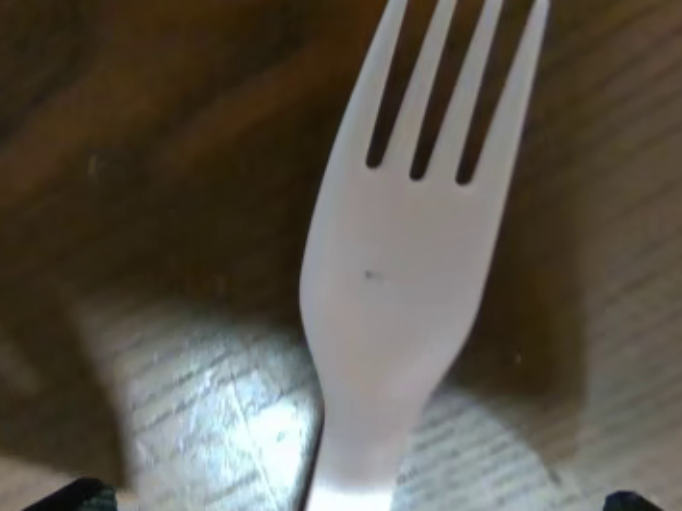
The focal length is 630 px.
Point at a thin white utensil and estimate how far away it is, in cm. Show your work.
Location: (404, 231)
Opposite edges: (300, 300), (464, 341)
Size in the image = sqrt((464 - 300)^2 + (341 - 300)^2) = 169 px
Actual size ≈ 2.6 cm
Depth = focal length * actual size / size in the image = 630 * 2.6 / 169 = 9.7 cm
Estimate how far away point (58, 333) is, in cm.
9.4
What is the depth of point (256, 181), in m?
0.088
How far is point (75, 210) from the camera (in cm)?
8.8
